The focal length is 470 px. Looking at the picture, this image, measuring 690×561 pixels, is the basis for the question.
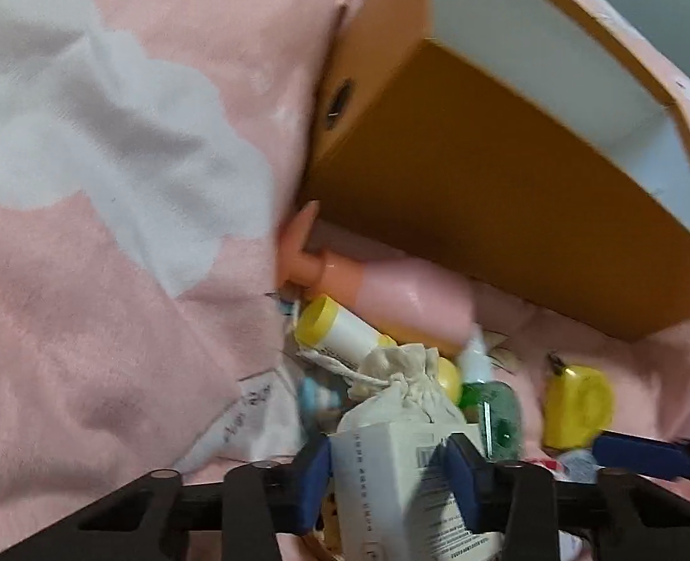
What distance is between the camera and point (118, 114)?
0.13 metres

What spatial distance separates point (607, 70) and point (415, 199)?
270 millimetres

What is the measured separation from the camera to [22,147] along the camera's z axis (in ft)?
0.33

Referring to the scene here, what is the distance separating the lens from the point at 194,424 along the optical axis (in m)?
0.13

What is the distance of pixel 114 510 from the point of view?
2.99 inches

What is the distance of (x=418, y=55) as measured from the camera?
14.4cm

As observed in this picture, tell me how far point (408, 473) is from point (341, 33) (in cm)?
26.9

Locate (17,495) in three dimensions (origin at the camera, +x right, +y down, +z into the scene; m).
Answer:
(-0.068, 0.040, 0.069)

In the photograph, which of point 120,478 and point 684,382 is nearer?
point 120,478

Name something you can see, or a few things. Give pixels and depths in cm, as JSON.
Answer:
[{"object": "yellow-capped tube", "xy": [339, 327], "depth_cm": 19.0}, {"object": "cream drawstring pouch", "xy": [404, 396], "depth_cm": 14.7}, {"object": "white printed carton", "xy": [401, 493], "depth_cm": 11.8}, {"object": "pink bottle", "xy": [392, 289], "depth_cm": 21.0}, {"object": "yellow tape measure", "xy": [579, 405], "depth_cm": 25.3}, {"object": "green spray bottle", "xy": [495, 414], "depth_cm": 19.9}]

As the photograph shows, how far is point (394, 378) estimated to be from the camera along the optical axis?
15.6 centimetres

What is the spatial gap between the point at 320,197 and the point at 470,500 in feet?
0.50

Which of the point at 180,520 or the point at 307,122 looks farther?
the point at 307,122

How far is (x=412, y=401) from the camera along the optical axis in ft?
0.48

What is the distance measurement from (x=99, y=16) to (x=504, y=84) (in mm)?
149

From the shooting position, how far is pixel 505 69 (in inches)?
14.10

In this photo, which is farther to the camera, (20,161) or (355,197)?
(355,197)

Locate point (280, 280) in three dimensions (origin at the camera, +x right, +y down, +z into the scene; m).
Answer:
(-0.027, 0.000, 0.193)
